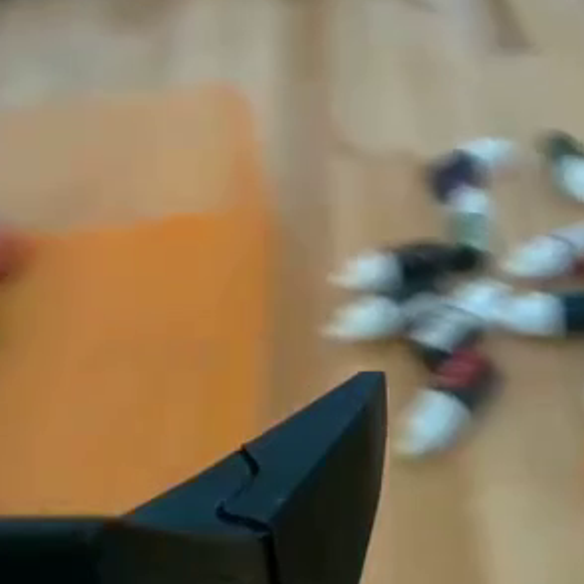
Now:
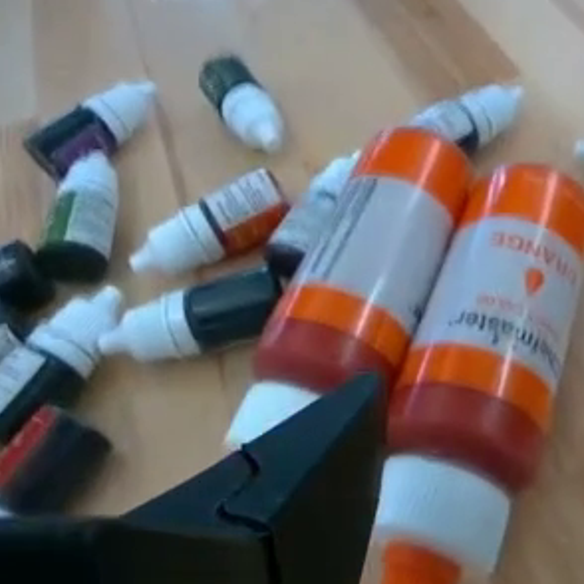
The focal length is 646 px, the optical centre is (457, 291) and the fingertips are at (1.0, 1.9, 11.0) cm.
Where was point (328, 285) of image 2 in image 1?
out of view
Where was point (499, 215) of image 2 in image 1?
out of view
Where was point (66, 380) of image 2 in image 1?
[479, 334]
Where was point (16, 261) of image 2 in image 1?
[443, 253]
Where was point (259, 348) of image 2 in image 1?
out of view
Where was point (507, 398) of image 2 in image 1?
out of view
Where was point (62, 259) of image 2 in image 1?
[471, 258]
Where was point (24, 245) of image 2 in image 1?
[445, 244]
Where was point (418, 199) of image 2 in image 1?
out of view
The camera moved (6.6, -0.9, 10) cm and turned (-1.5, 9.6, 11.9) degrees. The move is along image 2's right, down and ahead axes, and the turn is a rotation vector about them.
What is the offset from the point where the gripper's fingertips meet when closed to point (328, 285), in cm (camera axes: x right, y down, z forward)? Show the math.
In image 1: out of view, so can't triangulate
Depth by eye ≈ 14.5 cm
Right of the camera = (x - centre x) * depth / focal length = (328 - 457) * 14.5 / 646 = -2.9 cm
Down from the camera = (y - centre y) * depth / focal length = (285 - 291) * 14.5 / 646 = -0.1 cm
Offset = (right, down, depth) - fingertips = (-2.9, -0.1, 14.5) - (1.0, 1.9, 11.0) = (-3.9, -2.0, 3.5) cm
Between the fingers? no
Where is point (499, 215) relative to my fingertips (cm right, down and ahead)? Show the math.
In image 1: out of view, so can't triangulate
Depth by eye ≈ 15.4 cm
Right of the camera = (x - centre x) * depth / focal length = (499 - 457) * 15.4 / 646 = 1.0 cm
Down from the camera = (y - centre y) * depth / focal length = (215 - 291) * 15.4 / 646 = -1.8 cm
Offset = (right, down, depth) - fingertips = (1.0, -1.8, 15.4) - (1.0, 1.9, 11.0) = (0.0, -3.7, 4.4) cm
Between the fingers? no
